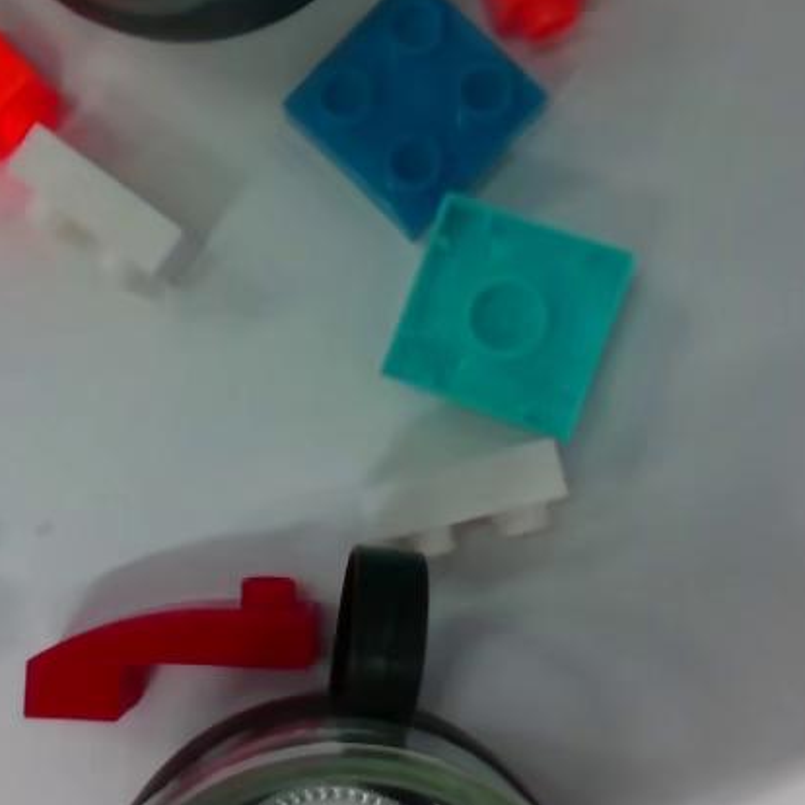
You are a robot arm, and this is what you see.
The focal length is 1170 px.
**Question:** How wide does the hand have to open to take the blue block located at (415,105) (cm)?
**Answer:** 3.2 centimetres

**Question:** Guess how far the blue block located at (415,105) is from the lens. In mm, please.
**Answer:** 194 millimetres

